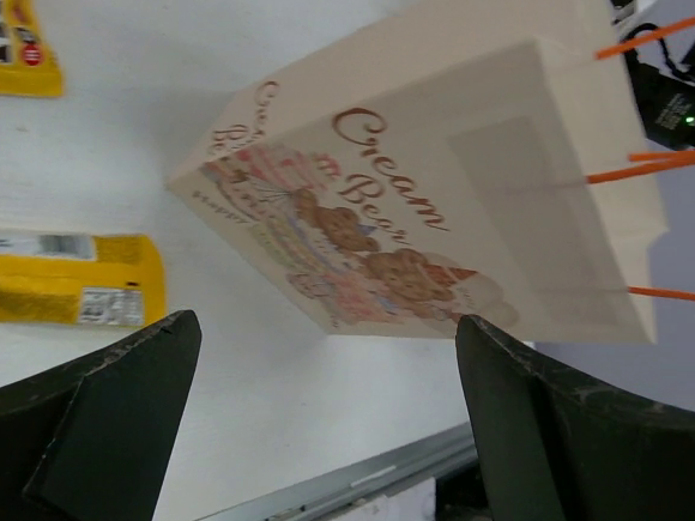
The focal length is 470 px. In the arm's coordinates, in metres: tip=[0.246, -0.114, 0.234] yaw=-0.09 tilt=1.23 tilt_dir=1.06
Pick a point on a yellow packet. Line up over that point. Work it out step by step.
Yellow packet: at (52, 279)
Spot straight below the gripper: (76, 331)
Gap right in the picture ≈ -0.024 m
Gap up in the picture ≈ 0.029 m
Picture right, in the arm's axes = (cos(yaw), sin(yaw)) = (cos(-0.09), sin(-0.09)) = (0.996, -0.090)
Picture up, in the arm's axes = (-sin(yaw), cos(yaw)) = (0.090, 0.996)
Move = gap right * picture right + gap up * picture up = -0.024 * (0.996, -0.090) + 0.029 * (0.090, 0.996) = (-0.021, 0.031) m
Target = tip + move = (0.246, -0.114) + (-0.021, 0.031) = (0.225, -0.083) m
Length of the move = sqrt((-0.021)^2 + 0.031^2) = 0.037 m
Already lined up (within 0.02 m)? 0.037 >= 0.02, so no
